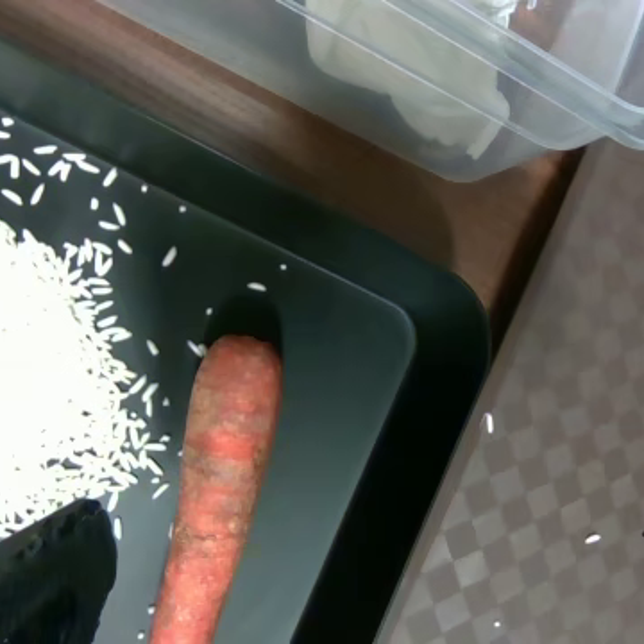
The black tray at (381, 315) sits 4.9 inches from the gripper's fingertips.
